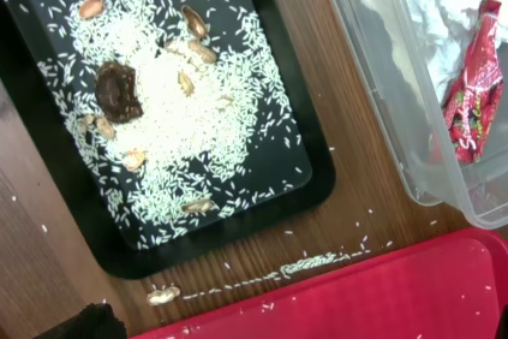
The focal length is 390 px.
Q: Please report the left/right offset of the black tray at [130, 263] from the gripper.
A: Around 14.3 cm to the left.
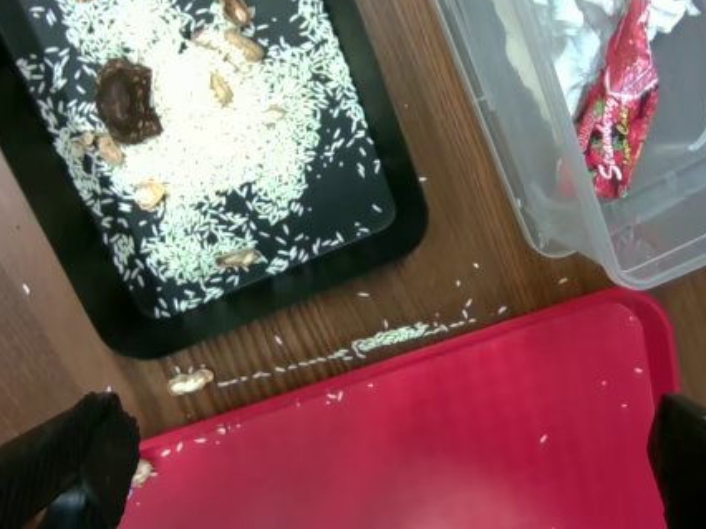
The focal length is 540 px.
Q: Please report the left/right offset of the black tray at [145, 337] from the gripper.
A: Around 14.3 cm to the left.
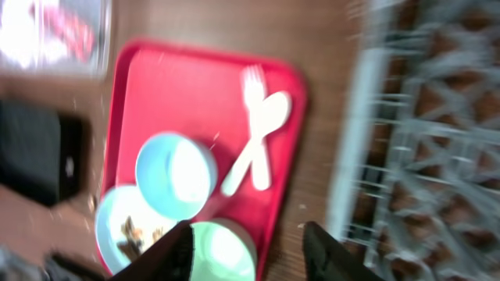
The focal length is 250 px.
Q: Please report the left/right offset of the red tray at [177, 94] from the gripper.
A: Around 10.5 cm to the left.
